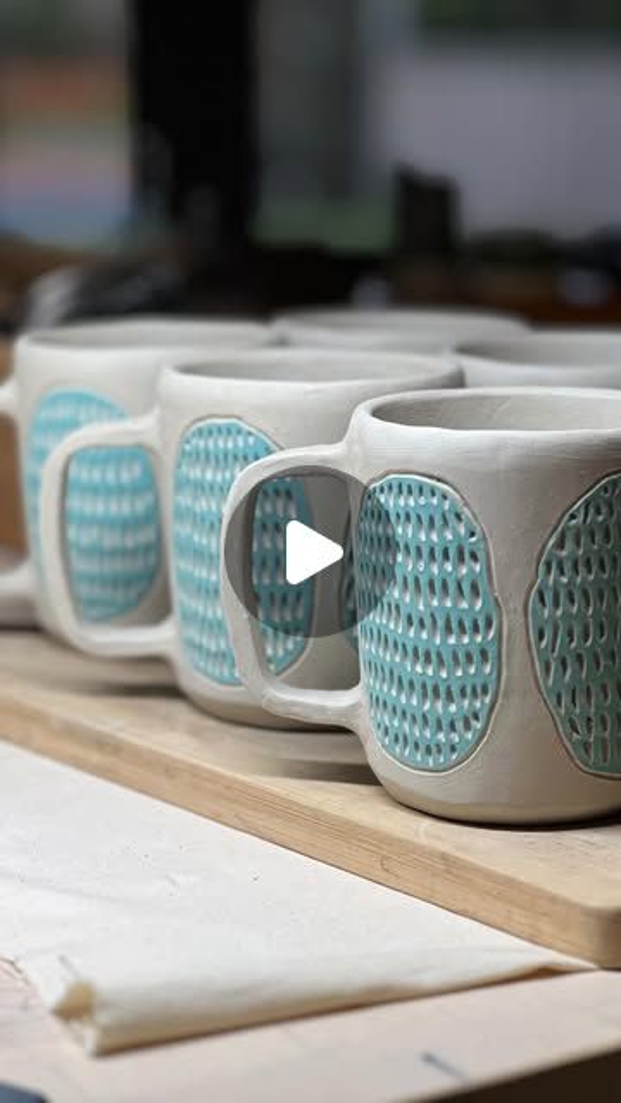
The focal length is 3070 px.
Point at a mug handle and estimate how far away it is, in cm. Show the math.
Pixel: (242, 581)
Edge pixels: (259, 461), (287, 716)
Span in pixels = √((287 - 259)² + (716 - 461)²) = 257 px
True span ≈ 7.0 cm
Depth = focal length · true span / span in pixels = 3070 · 7.0 / 257 = 83.6 cm
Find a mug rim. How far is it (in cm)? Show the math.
Pixel: (311, 366)
Edge pixels: (166, 369), (456, 366)
Span in pixels = √((456 - 166)² + (369 - 366)²) = 290 px
True span ≈ 8.6 cm
Depth = focal length · true span / span in pixels = 3070 · 8.6 / 290 = 91.0 cm
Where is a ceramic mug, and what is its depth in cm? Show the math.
Pixel: (195, 500)
Edge pixels: (161, 655), (299, 348)
Span in pixels = √((299 - 161)² + (655 - 348)²) = 337 px
True span ≈ 9.6 cm
Depth = focal length · true span / span in pixels = 3070 · 9.6 / 337 = 87.5 cm
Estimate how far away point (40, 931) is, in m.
0.773
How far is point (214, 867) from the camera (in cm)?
81.6
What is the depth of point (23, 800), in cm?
87.6
